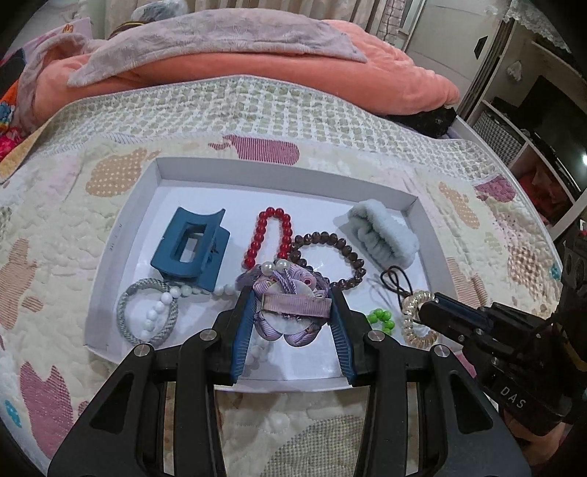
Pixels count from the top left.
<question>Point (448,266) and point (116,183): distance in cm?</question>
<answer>42.1</answer>
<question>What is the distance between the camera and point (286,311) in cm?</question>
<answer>10.8</answer>
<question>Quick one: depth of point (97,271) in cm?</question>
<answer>13.1</answer>
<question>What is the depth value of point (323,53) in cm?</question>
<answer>38.2</answer>
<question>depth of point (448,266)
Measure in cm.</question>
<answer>21.2</answer>
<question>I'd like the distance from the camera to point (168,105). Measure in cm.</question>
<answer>35.4</answer>
